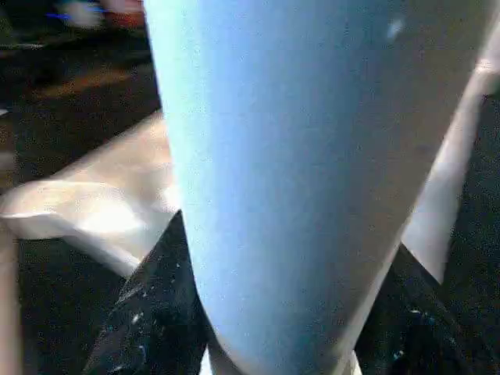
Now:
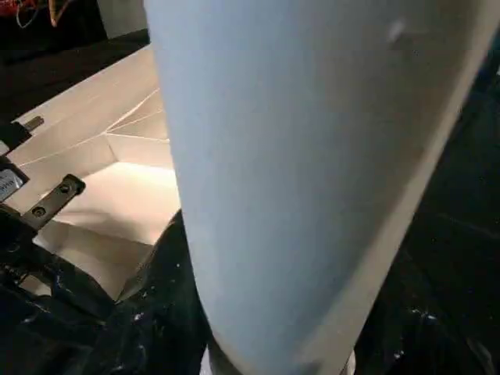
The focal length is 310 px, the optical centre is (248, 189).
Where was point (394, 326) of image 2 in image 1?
on the gripper
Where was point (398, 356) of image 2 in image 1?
on the gripper
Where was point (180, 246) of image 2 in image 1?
on the gripper
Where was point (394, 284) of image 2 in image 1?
on the gripper
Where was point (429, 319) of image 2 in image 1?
on the gripper
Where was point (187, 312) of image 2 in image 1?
on the gripper
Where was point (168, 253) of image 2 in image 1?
on the gripper
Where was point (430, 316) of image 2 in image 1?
on the gripper
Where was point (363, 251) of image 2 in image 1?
on the gripper
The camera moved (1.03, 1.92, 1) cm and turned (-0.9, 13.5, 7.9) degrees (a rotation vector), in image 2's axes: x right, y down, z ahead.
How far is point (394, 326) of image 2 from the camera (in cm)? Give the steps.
In image 1: it moves with the camera, so can't triangulate
Depth by eye ≈ 6.8 cm
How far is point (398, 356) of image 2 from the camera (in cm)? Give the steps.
In image 1: it moves with the camera, so can't triangulate
Depth by eye ≈ 6.6 cm
